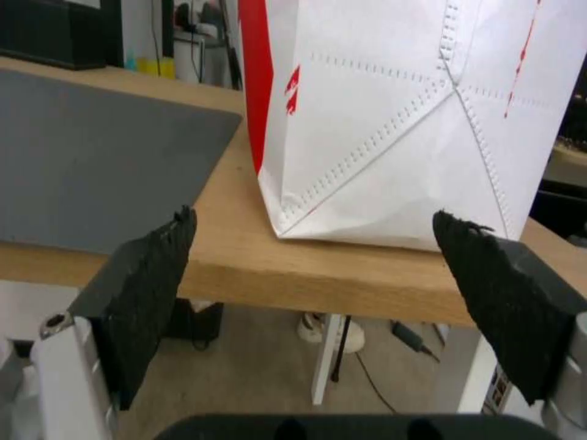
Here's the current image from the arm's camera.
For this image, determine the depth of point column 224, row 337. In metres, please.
1.200 metres.
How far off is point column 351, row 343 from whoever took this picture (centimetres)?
123.6 centimetres.
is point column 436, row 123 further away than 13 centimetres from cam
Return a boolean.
True
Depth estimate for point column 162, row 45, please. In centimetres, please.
121.0 centimetres.
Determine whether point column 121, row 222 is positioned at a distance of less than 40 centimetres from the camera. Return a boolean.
True
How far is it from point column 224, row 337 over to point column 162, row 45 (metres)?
0.932 metres.
